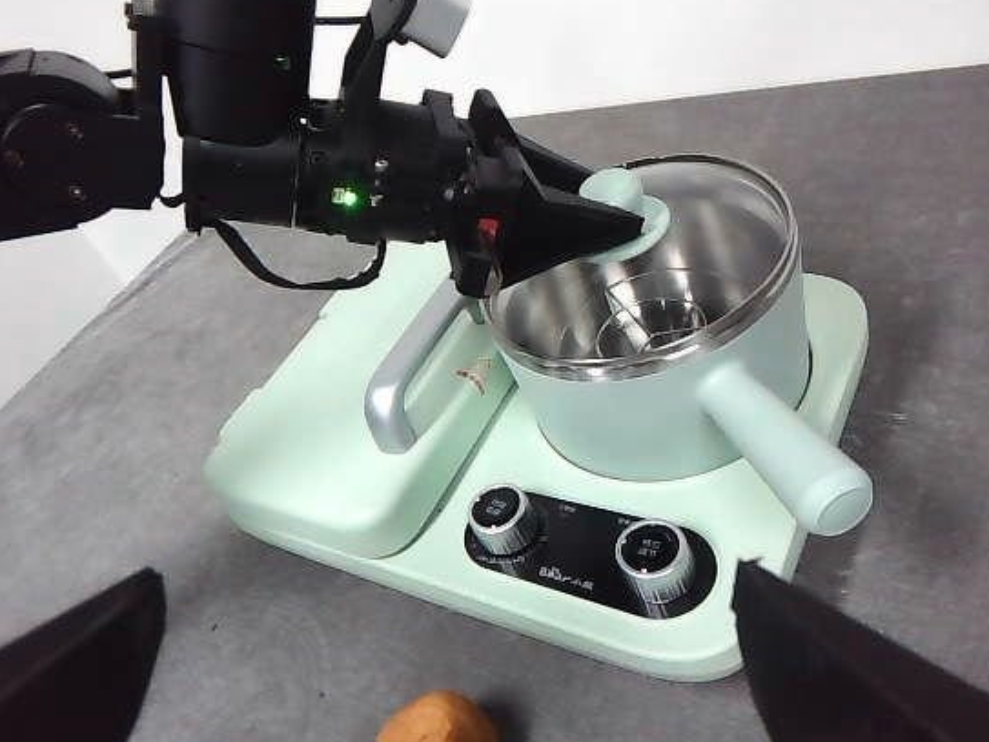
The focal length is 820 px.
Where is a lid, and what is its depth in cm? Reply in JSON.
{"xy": [674, 296], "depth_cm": 44.5}
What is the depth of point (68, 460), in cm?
76.0
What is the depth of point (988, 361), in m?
0.460
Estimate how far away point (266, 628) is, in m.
0.529
